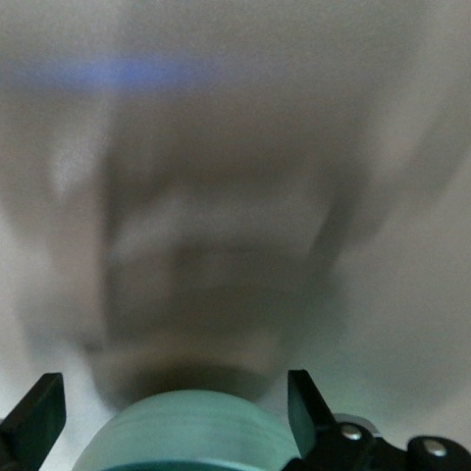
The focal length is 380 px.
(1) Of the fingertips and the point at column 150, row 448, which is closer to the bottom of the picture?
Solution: the point at column 150, row 448
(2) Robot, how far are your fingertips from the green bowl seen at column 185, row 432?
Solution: 2.7 cm
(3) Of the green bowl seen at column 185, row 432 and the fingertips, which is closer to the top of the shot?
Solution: the fingertips
